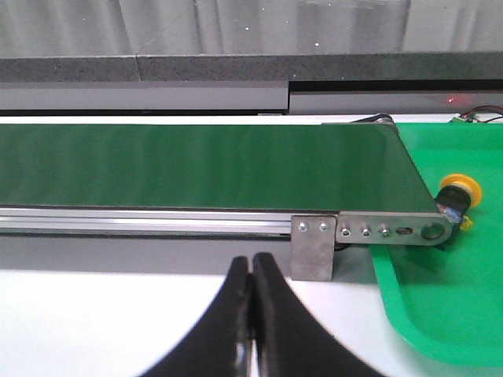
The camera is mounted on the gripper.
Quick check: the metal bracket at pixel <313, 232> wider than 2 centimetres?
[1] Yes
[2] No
1
